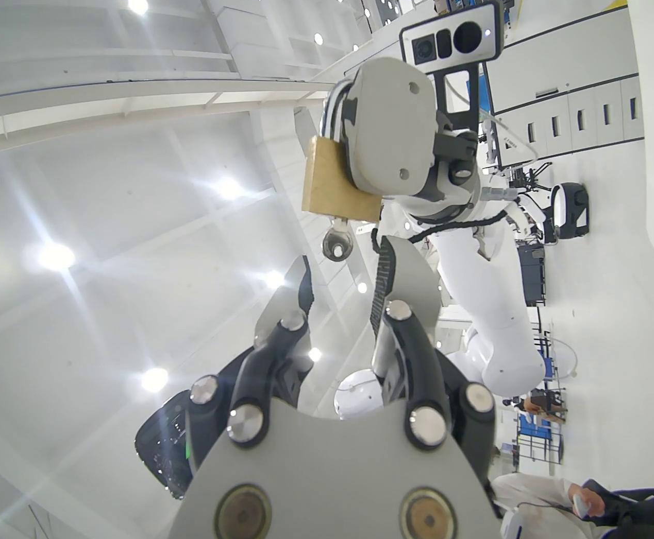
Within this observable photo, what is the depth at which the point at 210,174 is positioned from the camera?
290.9 cm

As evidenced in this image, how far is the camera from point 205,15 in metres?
2.655

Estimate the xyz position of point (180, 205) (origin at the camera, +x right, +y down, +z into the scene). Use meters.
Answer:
(-1.616, -0.722, 2.677)

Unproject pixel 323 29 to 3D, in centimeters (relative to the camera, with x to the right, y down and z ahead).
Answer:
(-4.3, -430.5, 400.9)

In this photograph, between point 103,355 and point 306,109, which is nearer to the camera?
point 103,355

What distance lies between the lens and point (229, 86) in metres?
2.617

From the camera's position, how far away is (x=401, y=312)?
0.089 m

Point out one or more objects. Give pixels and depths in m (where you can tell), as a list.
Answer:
- padlock (328, 181): 0.102 m
- silver key (336, 245)

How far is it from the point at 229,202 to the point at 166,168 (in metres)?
0.771

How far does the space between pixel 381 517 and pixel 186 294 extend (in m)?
3.194

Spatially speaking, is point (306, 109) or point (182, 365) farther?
point (306, 109)

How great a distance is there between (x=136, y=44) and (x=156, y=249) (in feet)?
6.960

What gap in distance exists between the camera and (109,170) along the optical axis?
7.185ft

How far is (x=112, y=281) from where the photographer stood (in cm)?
229.6

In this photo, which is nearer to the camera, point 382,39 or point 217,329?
point 217,329

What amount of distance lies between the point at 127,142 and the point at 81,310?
5.407ft

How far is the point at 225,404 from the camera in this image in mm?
70

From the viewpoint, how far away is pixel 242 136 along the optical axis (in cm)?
319.8
